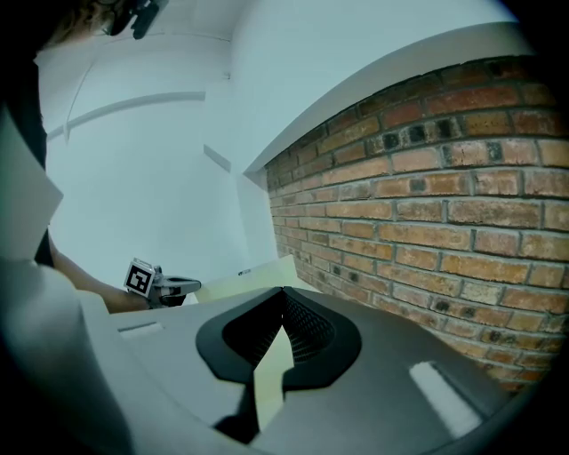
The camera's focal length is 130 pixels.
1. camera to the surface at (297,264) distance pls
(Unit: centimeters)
Looking through the camera, the surface at (297,264) is about 74.5cm away.
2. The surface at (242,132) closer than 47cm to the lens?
no
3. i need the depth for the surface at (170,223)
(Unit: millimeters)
The estimated depth of the surface at (170,223) from the camera is 705mm.
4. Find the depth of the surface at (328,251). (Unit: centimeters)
The estimated depth of the surface at (328,251) from the camera is 52.3cm.
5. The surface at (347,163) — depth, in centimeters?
Seen from the camera, the surface at (347,163) lies at a depth of 37.8cm.
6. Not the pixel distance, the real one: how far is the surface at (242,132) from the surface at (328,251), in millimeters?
The 3D distance between the surface at (242,132) and the surface at (328,251) comes to 715mm.
